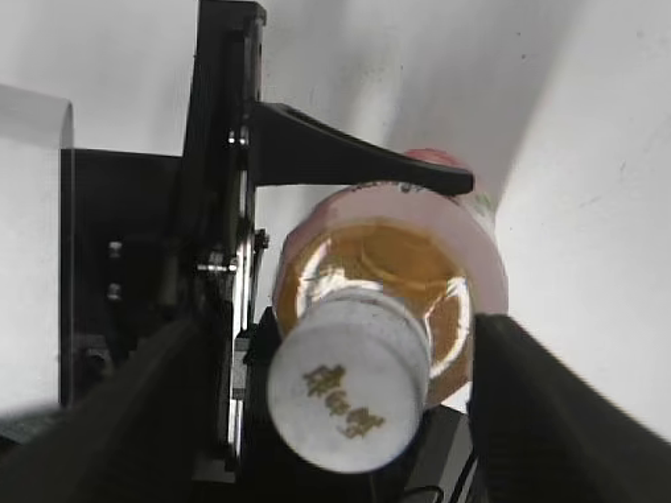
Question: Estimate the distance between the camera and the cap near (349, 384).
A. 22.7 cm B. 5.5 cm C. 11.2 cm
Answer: C

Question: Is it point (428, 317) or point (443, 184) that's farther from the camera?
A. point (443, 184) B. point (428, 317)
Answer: A

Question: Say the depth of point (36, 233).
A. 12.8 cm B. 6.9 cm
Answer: A

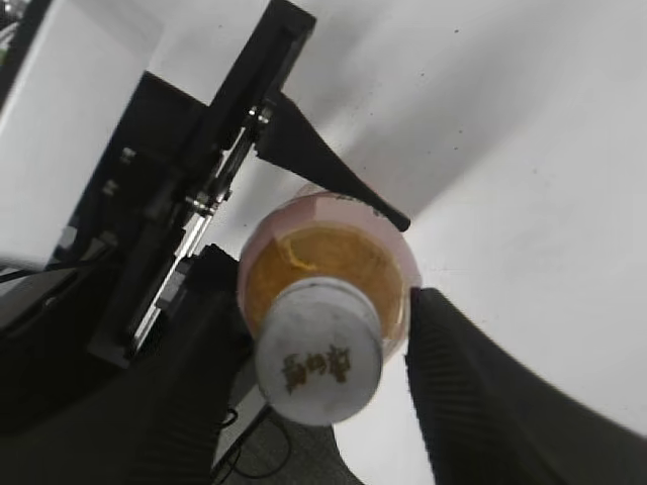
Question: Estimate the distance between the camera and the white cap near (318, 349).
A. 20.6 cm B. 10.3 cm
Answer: B

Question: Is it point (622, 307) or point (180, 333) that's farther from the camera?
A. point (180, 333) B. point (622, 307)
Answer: B

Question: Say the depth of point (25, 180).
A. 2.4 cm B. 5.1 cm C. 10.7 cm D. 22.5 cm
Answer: C

